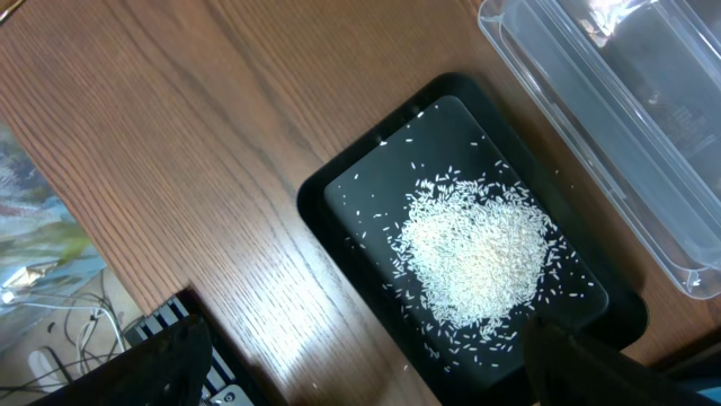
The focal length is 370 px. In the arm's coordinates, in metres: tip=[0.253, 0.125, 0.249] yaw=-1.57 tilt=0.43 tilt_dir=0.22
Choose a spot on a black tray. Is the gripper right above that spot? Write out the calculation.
Black tray: pixel (446, 130)
Spot straight below the gripper: (387, 227)
Offset right in the image: about 0.054 m
Offset up in the image: about 0.093 m
Image right, in the arm's axes = (cos(yaw), sin(yaw)) = (cos(-1.57), sin(-1.57)) = (0.001, -1.000)
Image up, in the arm's axes = (-sin(yaw), cos(yaw)) = (1.000, 0.001)
Move = offset right * image right + offset up * image up = 0.054 * (0.001, -1.000) + 0.093 * (1.000, 0.001) = (0.093, -0.054) m
Goal = tip + move = (0.253, 0.125) + (0.093, -0.054) = (0.346, 0.071) m
Distance to move = sqrt(0.093^2 + (-0.054)^2) = 0.108 m
Lined up (within 0.02 m)? 0.108 >= 0.02, so no
